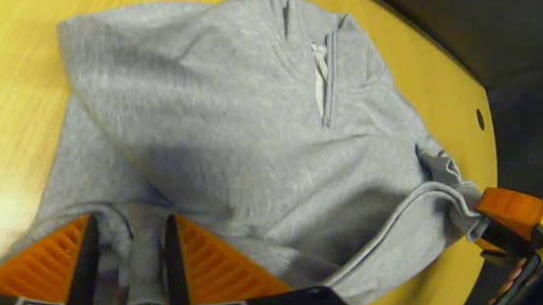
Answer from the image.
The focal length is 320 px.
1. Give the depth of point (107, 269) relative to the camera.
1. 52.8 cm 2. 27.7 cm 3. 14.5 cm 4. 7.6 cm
3. 14.5 cm
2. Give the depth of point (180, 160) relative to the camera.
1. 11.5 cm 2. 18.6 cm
2. 18.6 cm
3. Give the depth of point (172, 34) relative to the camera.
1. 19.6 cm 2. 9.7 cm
1. 19.6 cm
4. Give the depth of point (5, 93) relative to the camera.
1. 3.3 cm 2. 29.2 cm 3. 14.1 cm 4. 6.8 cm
3. 14.1 cm
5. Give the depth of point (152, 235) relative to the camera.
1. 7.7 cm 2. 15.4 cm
2. 15.4 cm
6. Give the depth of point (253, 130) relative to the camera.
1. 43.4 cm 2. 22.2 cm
2. 22.2 cm
